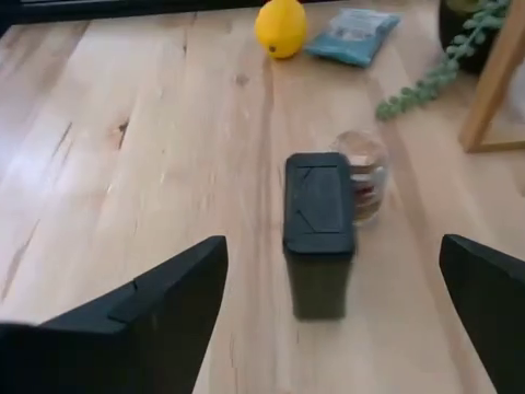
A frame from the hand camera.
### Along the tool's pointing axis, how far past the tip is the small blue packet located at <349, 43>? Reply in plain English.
Depth-wise, along the approach, the small blue packet located at <349, 43> lies in front of the fingers by 11.1 inches.

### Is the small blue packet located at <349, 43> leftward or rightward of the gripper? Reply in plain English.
The small blue packet located at <349, 43> is positioned to the gripper's right.

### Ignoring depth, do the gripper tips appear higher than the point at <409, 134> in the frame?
No.

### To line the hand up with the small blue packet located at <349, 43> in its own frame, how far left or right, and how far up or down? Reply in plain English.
In the end effector's frame, pointing the fingers straight at the small blue packet located at <349, 43> calls for a shift of 1.4 inches to the right and 2.9 inches up.

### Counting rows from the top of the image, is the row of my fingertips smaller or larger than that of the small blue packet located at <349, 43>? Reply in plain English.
The row number is larger for the fingertips.

